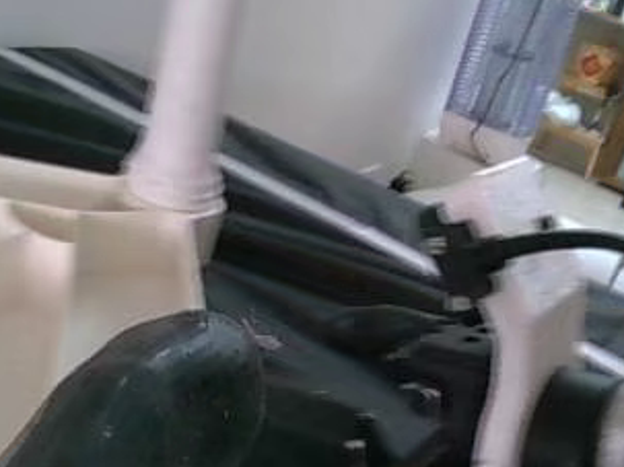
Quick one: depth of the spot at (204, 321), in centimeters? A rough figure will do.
I'd say 9cm.

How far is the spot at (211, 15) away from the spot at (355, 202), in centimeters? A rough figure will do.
Roughly 28cm.

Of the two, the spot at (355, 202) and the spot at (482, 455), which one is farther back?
My answer is the spot at (355, 202).

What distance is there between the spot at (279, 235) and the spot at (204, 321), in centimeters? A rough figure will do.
That's roughly 51cm.

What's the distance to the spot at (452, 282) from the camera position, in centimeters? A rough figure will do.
It's about 28cm away.

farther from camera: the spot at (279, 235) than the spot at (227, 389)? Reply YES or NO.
YES

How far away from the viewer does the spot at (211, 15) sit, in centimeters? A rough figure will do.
It's 49cm away.

